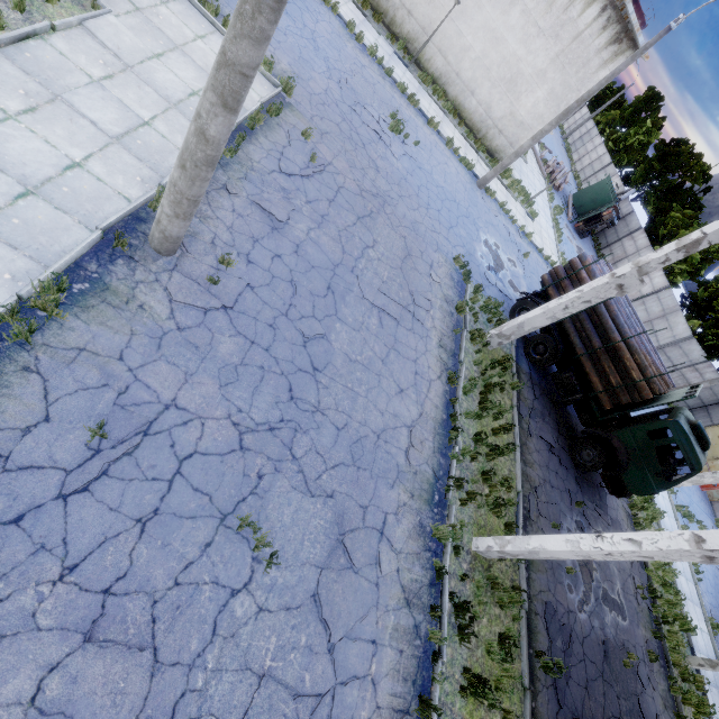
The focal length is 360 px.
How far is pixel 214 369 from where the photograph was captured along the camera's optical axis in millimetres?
6367

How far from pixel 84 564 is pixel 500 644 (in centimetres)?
848

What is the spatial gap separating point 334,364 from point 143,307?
387 centimetres

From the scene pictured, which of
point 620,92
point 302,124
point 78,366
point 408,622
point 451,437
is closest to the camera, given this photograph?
point 78,366

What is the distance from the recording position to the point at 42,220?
553cm

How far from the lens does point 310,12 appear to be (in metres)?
14.3

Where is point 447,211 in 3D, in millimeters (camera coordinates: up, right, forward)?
(6395, 3818, 15562)

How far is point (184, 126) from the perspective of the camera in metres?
8.03

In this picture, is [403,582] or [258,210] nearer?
[403,582]

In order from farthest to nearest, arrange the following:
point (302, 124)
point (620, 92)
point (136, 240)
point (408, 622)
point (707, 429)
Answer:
point (620, 92), point (707, 429), point (302, 124), point (408, 622), point (136, 240)

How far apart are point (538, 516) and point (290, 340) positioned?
31.0ft

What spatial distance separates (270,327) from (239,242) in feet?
6.72

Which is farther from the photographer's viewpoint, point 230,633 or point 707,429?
point 707,429

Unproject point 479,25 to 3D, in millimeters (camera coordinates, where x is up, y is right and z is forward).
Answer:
(17388, 6225, 18703)

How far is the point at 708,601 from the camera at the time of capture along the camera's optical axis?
1791 centimetres

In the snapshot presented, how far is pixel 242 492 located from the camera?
5.89 m

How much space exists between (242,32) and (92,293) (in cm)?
420

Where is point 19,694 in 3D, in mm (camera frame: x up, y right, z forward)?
(-3494, -3541, 3746)

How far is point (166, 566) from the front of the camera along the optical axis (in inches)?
193

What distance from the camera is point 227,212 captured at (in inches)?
310

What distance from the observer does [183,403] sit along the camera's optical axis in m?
5.83

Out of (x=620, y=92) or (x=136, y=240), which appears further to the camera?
(x=620, y=92)

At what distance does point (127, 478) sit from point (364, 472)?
4.29 metres
